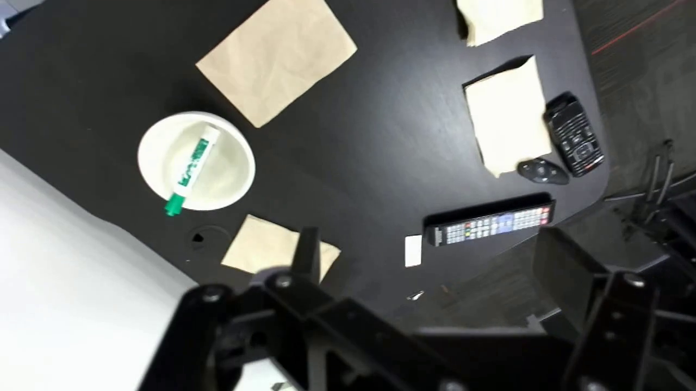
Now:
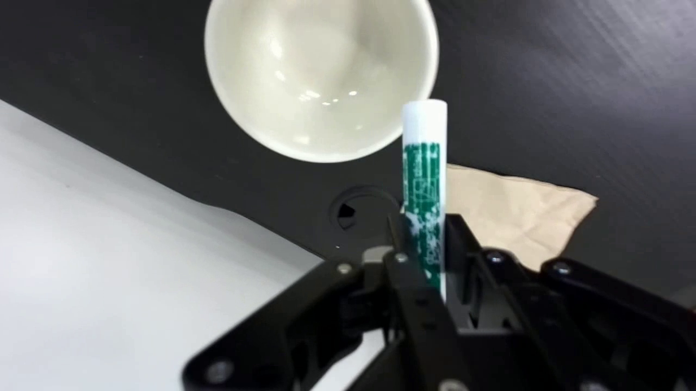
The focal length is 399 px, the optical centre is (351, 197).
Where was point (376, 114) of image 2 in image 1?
[224, 189]
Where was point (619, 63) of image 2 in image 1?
[348, 186]
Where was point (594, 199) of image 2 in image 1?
[339, 251]
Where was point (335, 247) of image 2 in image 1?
[186, 260]
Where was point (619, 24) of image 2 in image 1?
[346, 170]
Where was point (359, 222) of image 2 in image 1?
[205, 246]
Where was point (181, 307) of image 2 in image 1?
[48, 296]
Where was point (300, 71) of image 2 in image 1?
[187, 159]
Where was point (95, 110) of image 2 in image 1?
[46, 151]
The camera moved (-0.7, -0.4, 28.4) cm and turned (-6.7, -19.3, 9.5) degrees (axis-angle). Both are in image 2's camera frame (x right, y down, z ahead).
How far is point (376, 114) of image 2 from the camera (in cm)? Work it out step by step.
Match in image 1: (224, 189)
Lens distortion: small
With the camera's turn undone = (224, 189) rotated by (6.7, 19.3, -9.5) degrees = (358, 153)
Parallax in y = 153 - 114 = 39 px
Pixels from centre = 153 - 197 = -44 px
Depth = (focal length · move down - pixels from centre · move ahead) / parallax = (399 · (-0.4) - (-44) · 28.4) / 39 = (-159.6 - (-1249.6)) / 39 = 1090 / 39 = 27.9 cm
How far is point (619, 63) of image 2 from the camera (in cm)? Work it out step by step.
Match in image 1: (348, 186)
Lens distortion: small
With the camera's turn undone = (348, 186) rotated by (6.7, 19.3, -9.5) degrees = (482, 126)
Parallax in x = 482 - 619 = -137 px
Pixels from centre = 482 - 351 = 131 px
Depth = (focal length · move right - pixels from centre · move ahead) / parallax = (399 · (-0.7) - 131 · 28.4) / (-137) = (-279.3 - 3720.4) / (-137) = -3999.7 / (-137) = 29.2 cm
